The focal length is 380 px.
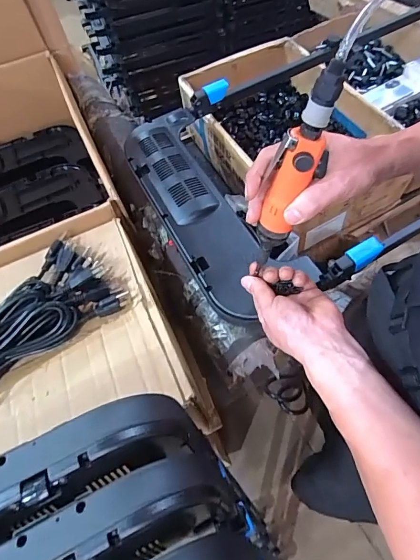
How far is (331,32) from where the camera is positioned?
1.032 m

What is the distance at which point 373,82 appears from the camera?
40.16 inches

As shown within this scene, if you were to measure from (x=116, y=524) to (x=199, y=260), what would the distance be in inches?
14.14

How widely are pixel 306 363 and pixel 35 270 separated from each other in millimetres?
462

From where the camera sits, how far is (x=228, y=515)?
49.4 cm

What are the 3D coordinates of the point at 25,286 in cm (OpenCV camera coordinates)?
(-27.1, 0.5, 57.3)

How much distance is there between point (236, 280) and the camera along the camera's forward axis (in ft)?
1.952

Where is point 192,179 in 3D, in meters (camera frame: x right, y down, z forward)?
(-0.032, -0.188, 0.673)

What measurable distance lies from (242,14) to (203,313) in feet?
4.886

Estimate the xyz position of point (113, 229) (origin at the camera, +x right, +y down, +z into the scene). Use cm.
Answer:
(-16.4, -9.0, 64.2)

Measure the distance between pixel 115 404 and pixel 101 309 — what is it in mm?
208

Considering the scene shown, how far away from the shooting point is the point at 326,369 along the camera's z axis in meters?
0.421

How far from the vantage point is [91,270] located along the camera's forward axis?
22.56 inches

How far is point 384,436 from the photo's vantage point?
0.369 metres

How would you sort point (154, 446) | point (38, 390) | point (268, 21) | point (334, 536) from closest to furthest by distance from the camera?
point (154, 446) < point (38, 390) < point (334, 536) < point (268, 21)

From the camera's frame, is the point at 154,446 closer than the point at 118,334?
Yes

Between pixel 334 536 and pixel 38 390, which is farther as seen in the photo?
pixel 334 536

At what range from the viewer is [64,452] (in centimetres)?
37.0

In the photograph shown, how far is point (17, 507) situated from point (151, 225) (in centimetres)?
45.2

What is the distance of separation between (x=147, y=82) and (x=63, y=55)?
0.764 meters

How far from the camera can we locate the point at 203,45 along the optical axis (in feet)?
5.076

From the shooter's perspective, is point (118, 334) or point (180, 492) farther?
point (118, 334)

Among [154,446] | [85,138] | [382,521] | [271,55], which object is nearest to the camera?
[382,521]
